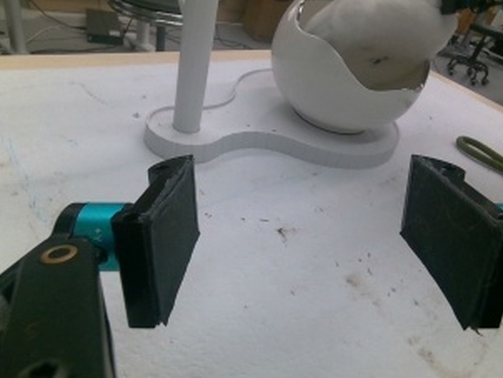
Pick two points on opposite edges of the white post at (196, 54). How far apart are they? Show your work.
Physical span ≈ 1.9 cm
Endpoints: (179, 52), (209, 56)
Span in the image = √((209 − 179)² + (56 − 52)²) = 30 px
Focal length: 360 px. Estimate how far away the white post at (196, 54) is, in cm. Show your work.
Distance = focal length × physical span ÷ span in the image = 360 × 1.9 ÷ 30 = 22.8 cm
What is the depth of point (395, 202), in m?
0.286
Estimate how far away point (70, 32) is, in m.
1.955
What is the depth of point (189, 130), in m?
0.266
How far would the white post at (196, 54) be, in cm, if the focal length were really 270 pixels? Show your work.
Distance = focal length × physical span ÷ span in the image = 270 × 1.9 ÷ 30 = 17.1 cm
